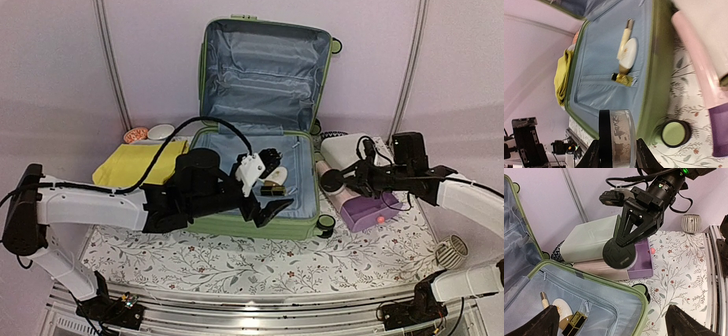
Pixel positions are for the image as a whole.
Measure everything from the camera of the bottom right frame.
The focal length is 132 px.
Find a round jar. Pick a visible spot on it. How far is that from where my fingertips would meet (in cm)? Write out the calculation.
Where the fingertips would meet: pixel (612, 314), depth ≈ 9.4 cm
Round jar: pixel (620, 257), depth ≈ 24.0 cm
Ahead = object depth − fingertip depth = 24.0 − 9.4 = 14.6 cm
Right of the fingertips ≈ 1.5 cm
Down from the fingertips ≈ -3.4 cm
Total distance = √(ahead² + right² + down²) = √(14.6² + 1.5² + (-3.4)²) = 15.1 cm
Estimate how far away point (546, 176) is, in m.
0.571
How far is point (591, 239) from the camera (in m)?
0.400
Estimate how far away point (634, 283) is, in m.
0.414
